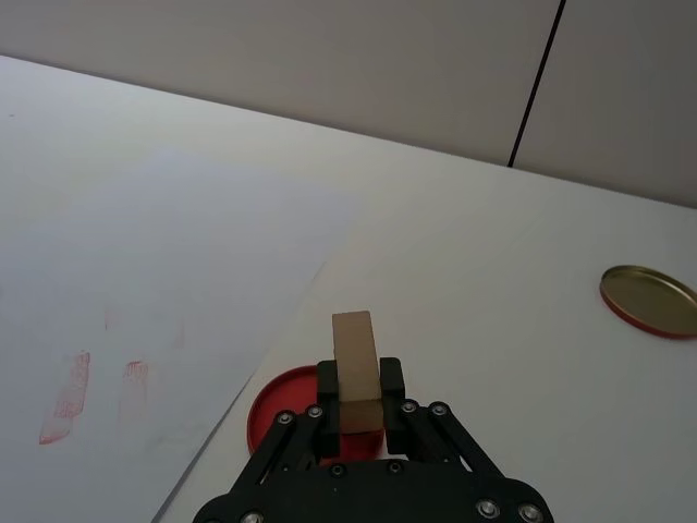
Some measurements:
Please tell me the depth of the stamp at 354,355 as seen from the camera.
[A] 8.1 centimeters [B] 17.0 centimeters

B

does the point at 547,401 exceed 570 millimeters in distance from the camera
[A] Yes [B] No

B

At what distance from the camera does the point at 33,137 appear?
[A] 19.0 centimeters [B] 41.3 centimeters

B

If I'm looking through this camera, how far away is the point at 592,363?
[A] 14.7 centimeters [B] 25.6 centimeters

B

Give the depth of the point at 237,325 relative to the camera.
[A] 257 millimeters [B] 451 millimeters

A

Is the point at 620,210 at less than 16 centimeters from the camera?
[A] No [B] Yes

A

